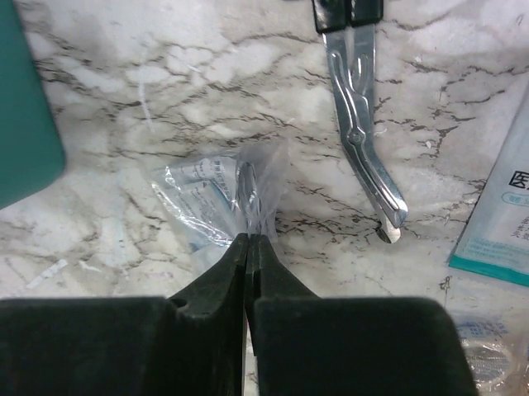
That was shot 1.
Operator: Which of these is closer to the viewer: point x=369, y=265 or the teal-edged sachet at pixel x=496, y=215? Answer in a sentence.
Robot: Between point x=369, y=265 and the teal-edged sachet at pixel x=496, y=215, the lens is nearest to the teal-edged sachet at pixel x=496, y=215.
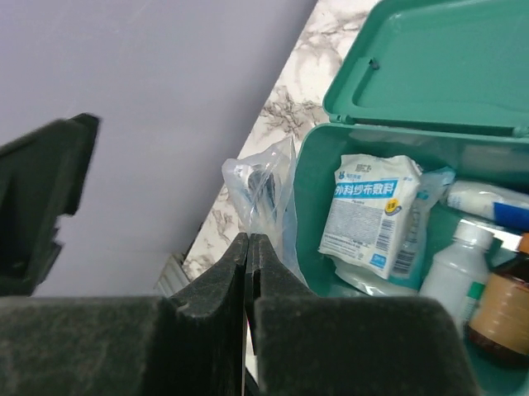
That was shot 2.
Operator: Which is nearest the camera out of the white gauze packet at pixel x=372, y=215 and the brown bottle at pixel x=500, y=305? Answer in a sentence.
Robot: Of the white gauze packet at pixel x=372, y=215 and the brown bottle at pixel x=500, y=305, the camera is closer to the brown bottle.
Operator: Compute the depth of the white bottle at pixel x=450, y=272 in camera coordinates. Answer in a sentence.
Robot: Relative to the camera, the white bottle at pixel x=450, y=272 sits at a depth of 277 mm.
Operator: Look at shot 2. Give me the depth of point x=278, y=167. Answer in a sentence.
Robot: Point x=278, y=167 sits 158 mm from the camera.
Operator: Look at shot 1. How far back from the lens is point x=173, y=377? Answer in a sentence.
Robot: The camera depth at point x=173, y=377 is 33 mm.
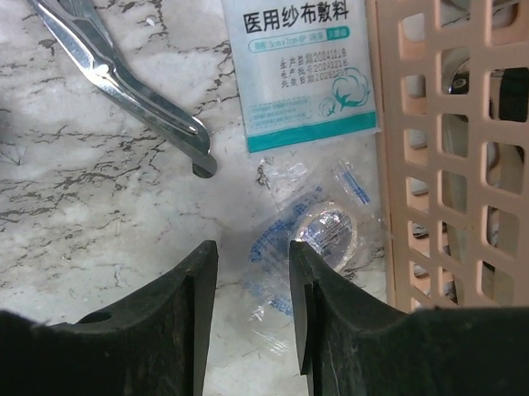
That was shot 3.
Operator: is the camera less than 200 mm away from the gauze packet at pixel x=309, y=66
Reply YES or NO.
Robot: YES.
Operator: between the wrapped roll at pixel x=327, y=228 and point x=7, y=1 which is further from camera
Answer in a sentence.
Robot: Of the pair the wrapped roll at pixel x=327, y=228 and point x=7, y=1, the one farther out is the wrapped roll at pixel x=327, y=228.
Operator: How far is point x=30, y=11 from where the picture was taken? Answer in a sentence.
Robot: Seen from the camera, point x=30, y=11 lies at a depth of 125 mm.
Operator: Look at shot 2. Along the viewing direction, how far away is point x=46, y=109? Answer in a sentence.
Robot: The camera is separated from point x=46, y=109 by 426 mm.
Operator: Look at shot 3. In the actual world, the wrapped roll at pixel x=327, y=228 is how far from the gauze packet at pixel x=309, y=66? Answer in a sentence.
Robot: The estimated distance from the gauze packet at pixel x=309, y=66 to the wrapped roll at pixel x=327, y=228 is 74 mm.
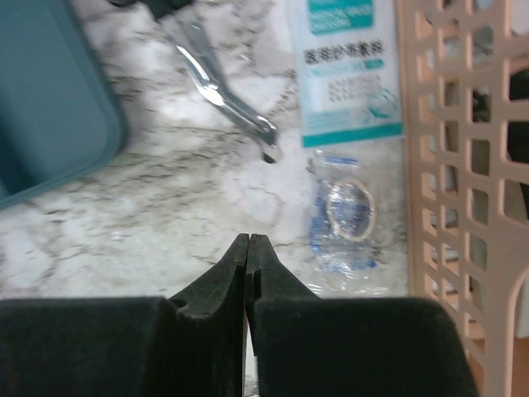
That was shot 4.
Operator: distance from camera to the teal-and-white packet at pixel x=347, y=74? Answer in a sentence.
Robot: The camera depth at the teal-and-white packet at pixel x=347, y=74 is 185 mm.
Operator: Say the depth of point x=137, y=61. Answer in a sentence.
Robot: The camera is separated from point x=137, y=61 by 184 mm.
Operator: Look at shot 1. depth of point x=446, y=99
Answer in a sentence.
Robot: Measured from the camera, point x=446, y=99 is 130 mm away.
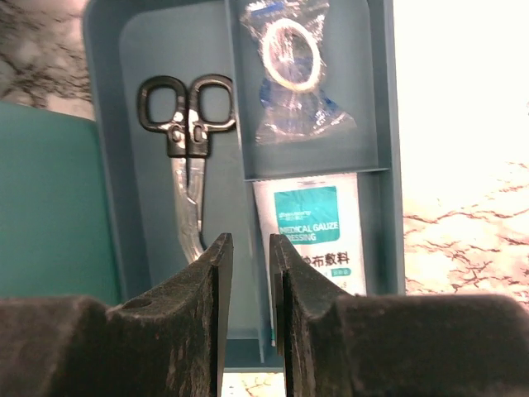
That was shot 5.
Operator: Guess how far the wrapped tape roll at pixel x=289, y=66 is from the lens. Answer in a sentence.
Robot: The wrapped tape roll at pixel x=289, y=66 sits 174 mm from the camera.
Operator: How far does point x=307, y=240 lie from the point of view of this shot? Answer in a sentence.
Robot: From the viewpoint of this photo, point x=307, y=240 is 188 mm away.
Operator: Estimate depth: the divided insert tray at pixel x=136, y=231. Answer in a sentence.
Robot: The divided insert tray at pixel x=136, y=231 lies at roughly 199 mm from the camera.
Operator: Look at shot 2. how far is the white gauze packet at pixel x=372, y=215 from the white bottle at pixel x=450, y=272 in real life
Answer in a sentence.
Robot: As the crow flies, the white bottle at pixel x=450, y=272 to the white gauze packet at pixel x=372, y=215 is 82 mm.
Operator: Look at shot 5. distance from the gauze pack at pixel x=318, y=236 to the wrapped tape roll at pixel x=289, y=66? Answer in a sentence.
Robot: Going straight from the gauze pack at pixel x=318, y=236 to the wrapped tape roll at pixel x=289, y=66 covers 95 mm.
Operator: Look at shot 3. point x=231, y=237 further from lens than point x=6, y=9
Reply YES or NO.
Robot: YES.
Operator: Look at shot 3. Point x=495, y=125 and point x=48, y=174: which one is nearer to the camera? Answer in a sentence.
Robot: Of point x=495, y=125 and point x=48, y=174, the lower depth value goes to point x=495, y=125.
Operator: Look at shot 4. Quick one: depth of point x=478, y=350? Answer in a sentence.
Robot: From the look of it, point x=478, y=350 is 146 mm from the camera.
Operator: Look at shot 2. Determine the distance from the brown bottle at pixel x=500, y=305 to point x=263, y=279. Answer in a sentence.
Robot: As the crow flies, the brown bottle at pixel x=500, y=305 to point x=263, y=279 is 246 mm.
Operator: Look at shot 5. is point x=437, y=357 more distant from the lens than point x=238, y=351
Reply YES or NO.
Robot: NO.
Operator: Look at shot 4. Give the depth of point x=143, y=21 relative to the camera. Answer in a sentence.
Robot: The estimated depth of point x=143, y=21 from the camera is 179 mm.
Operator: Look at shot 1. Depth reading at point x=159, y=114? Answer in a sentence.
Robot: Point x=159, y=114 appears at a camera distance of 167 mm.
